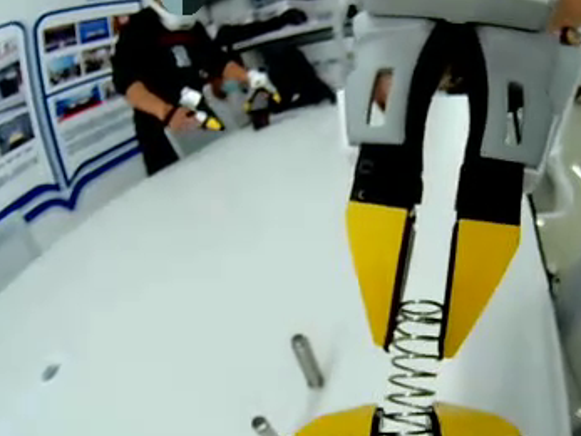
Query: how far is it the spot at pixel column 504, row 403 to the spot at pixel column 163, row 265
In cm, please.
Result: Somewhere around 53.1 cm.
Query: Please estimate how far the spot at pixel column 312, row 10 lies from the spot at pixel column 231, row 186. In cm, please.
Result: They're about 207.1 cm apart.
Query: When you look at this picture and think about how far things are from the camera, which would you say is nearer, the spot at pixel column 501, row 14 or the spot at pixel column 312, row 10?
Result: It looks like the spot at pixel column 501, row 14 is nearer.
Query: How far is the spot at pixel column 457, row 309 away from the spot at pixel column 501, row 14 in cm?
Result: approx 11.0 cm
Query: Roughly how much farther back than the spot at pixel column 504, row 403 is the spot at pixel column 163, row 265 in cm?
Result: by 36.7 cm
